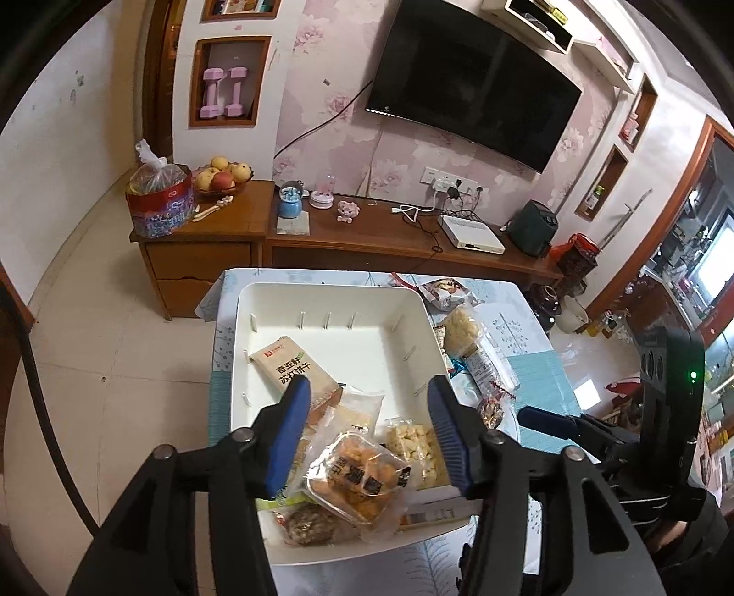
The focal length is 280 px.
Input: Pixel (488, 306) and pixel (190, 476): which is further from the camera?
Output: pixel (488, 306)
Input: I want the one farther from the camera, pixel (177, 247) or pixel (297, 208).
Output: pixel (297, 208)
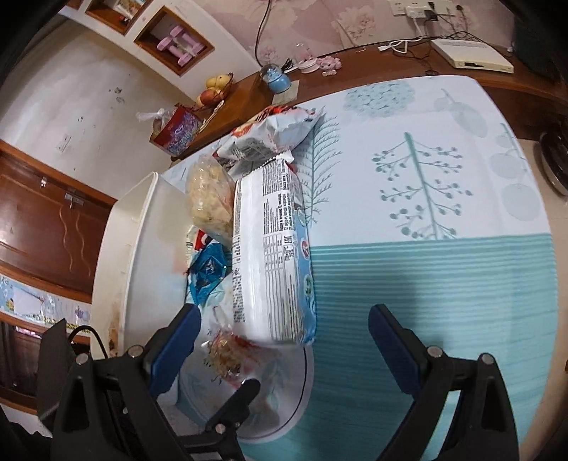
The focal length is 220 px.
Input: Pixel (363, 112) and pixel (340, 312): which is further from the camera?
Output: pixel (363, 112)
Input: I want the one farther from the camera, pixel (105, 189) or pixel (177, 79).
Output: pixel (105, 189)
